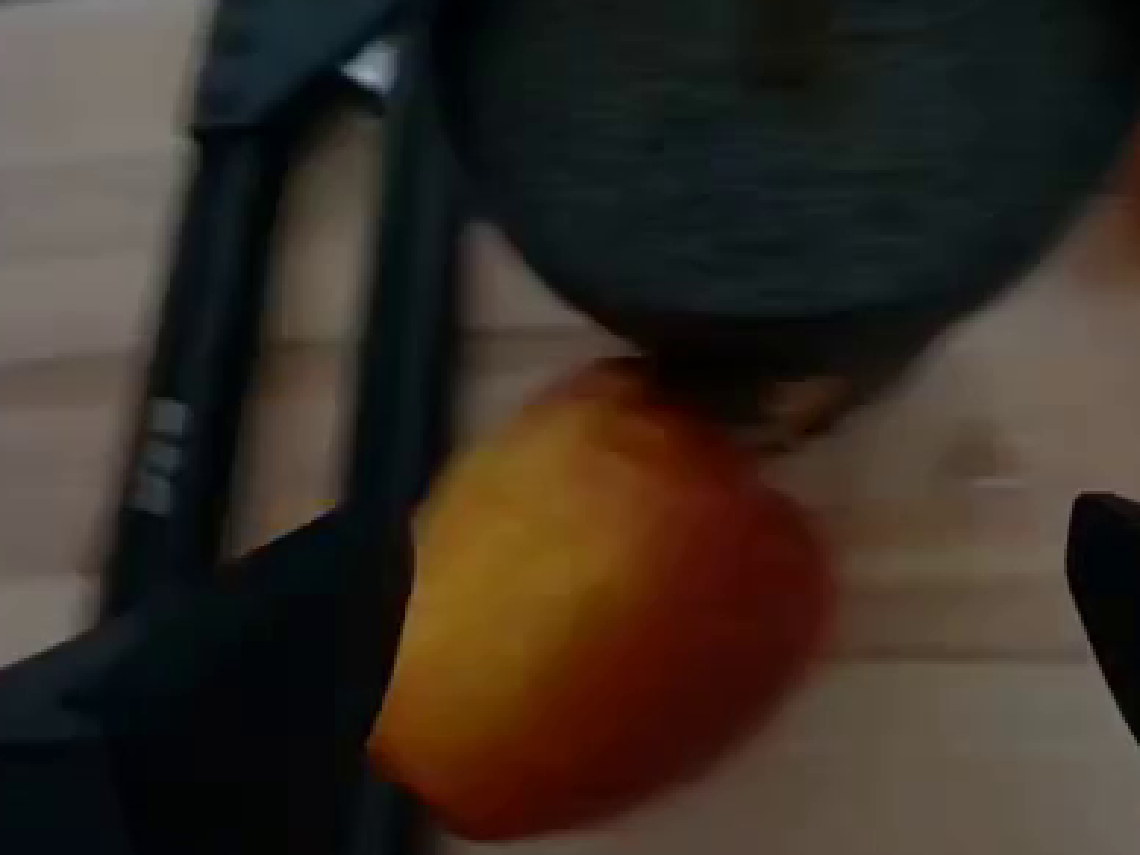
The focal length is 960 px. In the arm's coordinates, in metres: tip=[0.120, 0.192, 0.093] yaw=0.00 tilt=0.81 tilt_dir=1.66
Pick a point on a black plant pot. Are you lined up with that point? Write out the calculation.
Black plant pot: at (783, 92)
Spot straight below the gripper: (762, 647)
Gap right in the image ≈ 0.007 m
Gap up in the image ≈ 0.083 m
Image right, in the arm's axes = (cos(yaw), sin(yaw)) = (cos(0.00), sin(0.00)) = (1.000, 0.000)
Image up, in the arm's axes = (-sin(yaw), cos(yaw)) = (0.000, 1.000)
Move = gap right · image right + gap up · image up = 0.007 · (1.000, 0.000) + 0.083 · (0.000, 1.000) = (0.007, 0.083) m
Target = tip + move = (0.120, 0.192) + (0.007, 0.083) = (0.127, 0.275) m
Length of the move = √(0.007² + 0.083²) = 0.083 m
Lined up (within 0.02 m)? 0.083 ≥ 0.02, so no
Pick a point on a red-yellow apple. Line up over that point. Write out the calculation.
Red-yellow apple: at (592, 612)
Spot straight below the gripper: (762, 647)
Gap right in the image ≈ -0.027 m
Gap up in the image ≈ 0.003 m
Image right, in the arm's axes = (cos(yaw), sin(yaw)) = (cos(0.00), sin(0.00)) = (1.000, 0.000)
Image up, in the arm's axes = (-sin(yaw), cos(yaw)) = (0.000, 1.000)
Move = gap right · image right + gap up · image up = -0.027 · (1.000, 0.000) + 0.003 · (0.000, 1.000) = (-0.027, 0.003) m
Target = tip + move = (0.120, 0.192) + (-0.027, 0.003) = (0.093, 0.195) m
Length of the move = √((-0.027)² + 0.003²) = 0.027 m
Lined up already (within 0.02 m)? 0.027 ≥ 0.02, so no
